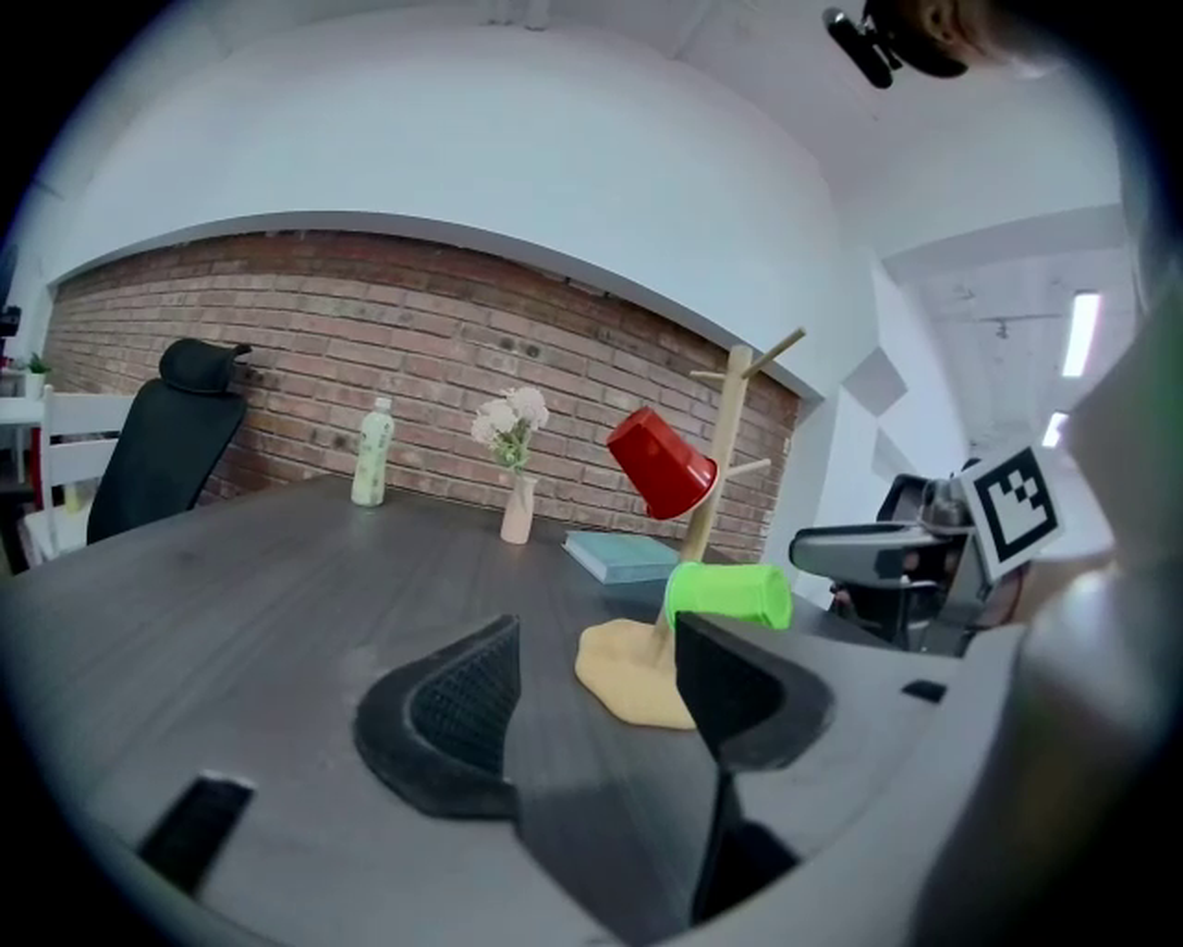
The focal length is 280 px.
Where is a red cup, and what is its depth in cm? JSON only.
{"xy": [668, 472], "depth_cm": 20.6}
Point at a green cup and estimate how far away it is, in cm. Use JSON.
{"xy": [749, 592], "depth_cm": 16.3}
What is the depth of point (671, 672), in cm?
24.3
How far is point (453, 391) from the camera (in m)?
0.672
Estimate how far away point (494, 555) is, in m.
0.450
